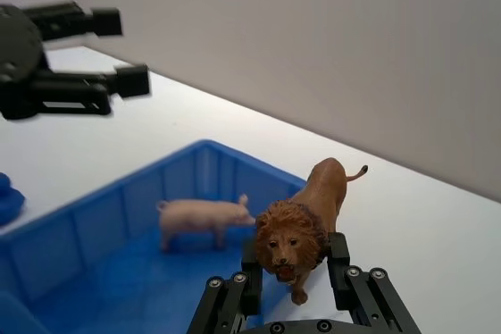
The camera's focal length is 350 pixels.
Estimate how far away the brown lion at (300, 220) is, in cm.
16.4
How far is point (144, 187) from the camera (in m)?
0.338
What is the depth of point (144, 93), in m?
0.214
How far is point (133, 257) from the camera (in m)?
0.329
